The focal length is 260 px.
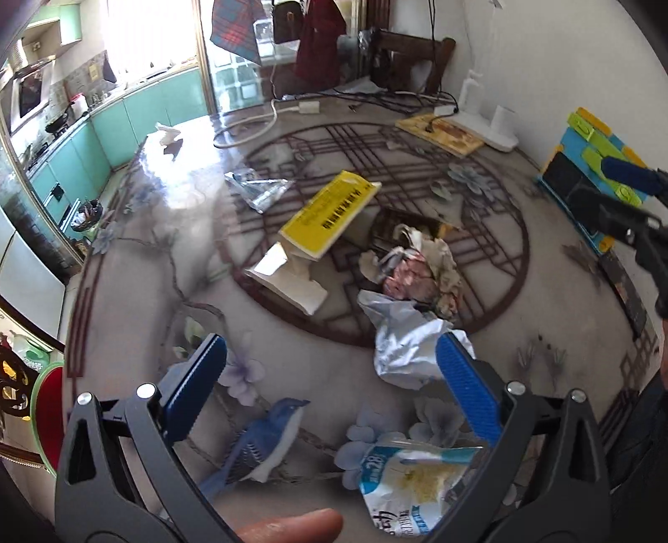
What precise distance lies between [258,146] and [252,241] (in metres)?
0.221

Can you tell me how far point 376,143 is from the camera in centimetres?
39.5

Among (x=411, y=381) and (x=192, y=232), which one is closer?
(x=411, y=381)

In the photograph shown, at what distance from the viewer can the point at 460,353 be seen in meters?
0.088

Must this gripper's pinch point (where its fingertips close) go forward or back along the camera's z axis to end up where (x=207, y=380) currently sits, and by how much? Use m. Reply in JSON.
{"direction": "back", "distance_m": 0.046}

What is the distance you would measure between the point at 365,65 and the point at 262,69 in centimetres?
43.2

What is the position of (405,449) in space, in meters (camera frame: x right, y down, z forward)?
(0.046, 0.118, 0.126)

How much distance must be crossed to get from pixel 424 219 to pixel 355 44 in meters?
1.073

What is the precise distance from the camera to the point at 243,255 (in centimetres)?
25.2

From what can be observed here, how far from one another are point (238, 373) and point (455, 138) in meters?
0.517

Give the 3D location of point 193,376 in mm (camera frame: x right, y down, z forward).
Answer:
(-50, 41, 76)

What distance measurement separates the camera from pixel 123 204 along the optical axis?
1.035ft

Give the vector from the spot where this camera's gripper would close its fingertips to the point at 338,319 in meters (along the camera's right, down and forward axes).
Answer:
(0.005, 0.013, 0.081)

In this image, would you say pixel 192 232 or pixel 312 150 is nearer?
pixel 192 232

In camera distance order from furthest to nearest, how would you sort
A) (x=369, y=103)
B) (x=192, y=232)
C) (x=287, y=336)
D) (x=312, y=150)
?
(x=369, y=103), (x=312, y=150), (x=192, y=232), (x=287, y=336)

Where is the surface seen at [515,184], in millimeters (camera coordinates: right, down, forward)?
(317, -134, 350)

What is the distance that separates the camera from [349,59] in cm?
89.3

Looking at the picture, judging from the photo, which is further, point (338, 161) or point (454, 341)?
point (338, 161)

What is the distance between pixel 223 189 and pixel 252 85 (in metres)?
0.887

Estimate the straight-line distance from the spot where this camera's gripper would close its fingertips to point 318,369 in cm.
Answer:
7.4

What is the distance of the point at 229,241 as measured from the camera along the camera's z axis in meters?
0.263

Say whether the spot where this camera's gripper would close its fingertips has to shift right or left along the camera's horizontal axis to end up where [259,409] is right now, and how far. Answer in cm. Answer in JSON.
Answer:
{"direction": "left", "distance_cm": 5.4}

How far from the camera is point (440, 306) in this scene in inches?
6.92

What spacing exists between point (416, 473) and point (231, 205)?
0.333 m

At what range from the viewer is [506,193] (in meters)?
0.330

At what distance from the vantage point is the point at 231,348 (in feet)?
0.635

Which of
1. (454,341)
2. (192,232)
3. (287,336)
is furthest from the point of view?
(192,232)
